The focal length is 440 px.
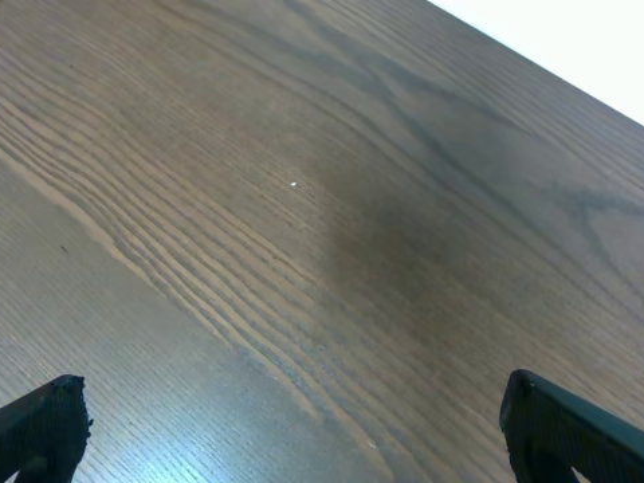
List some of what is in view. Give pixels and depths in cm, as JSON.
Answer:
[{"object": "brown wooden table", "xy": [255, 201], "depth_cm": 34.1}]

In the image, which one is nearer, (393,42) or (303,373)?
(303,373)

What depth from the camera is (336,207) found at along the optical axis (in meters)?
0.345

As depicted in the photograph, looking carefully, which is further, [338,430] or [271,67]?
[271,67]

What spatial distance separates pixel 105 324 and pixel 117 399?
0.177 ft

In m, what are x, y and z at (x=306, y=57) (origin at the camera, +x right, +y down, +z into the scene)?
(-0.014, -0.162, 0.382)

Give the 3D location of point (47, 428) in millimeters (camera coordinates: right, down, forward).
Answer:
(-52, 35, 78)

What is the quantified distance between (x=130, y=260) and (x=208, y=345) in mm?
88

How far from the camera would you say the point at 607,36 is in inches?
15.68

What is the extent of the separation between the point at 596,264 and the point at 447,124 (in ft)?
0.520

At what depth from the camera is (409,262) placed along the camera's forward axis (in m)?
0.338

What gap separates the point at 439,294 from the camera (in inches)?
13.10

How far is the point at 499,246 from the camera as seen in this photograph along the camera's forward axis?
347 mm

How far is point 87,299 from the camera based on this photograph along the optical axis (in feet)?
1.014

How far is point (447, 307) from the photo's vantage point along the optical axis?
330 millimetres

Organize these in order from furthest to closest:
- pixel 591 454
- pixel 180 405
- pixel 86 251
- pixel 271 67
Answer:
pixel 271 67, pixel 86 251, pixel 180 405, pixel 591 454

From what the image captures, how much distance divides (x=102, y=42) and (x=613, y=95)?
449mm

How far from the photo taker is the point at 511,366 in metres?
0.322
